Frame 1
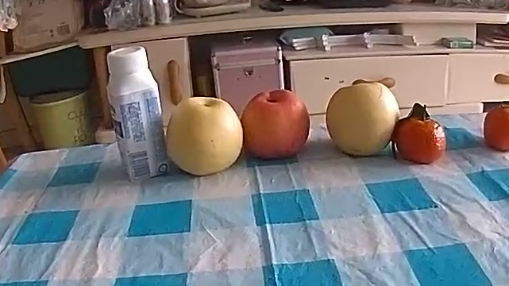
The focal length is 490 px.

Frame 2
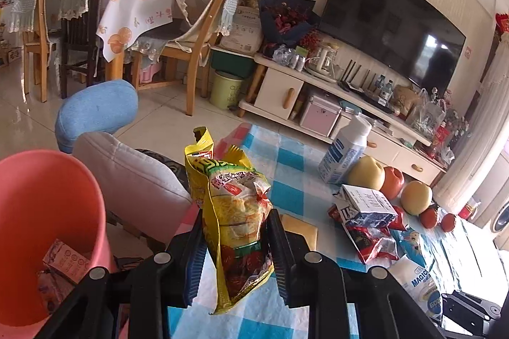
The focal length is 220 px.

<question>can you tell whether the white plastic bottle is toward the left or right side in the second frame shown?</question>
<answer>Right</answer>
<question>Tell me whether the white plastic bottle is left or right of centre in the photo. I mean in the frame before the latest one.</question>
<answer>Left</answer>
